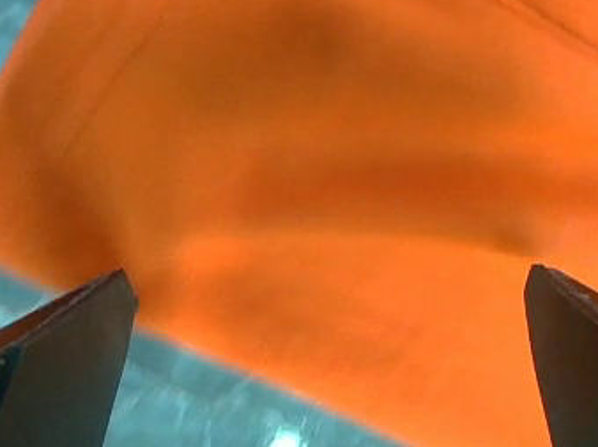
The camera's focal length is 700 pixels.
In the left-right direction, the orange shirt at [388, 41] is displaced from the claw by 1.3cm right.
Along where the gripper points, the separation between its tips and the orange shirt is 3.8cm.
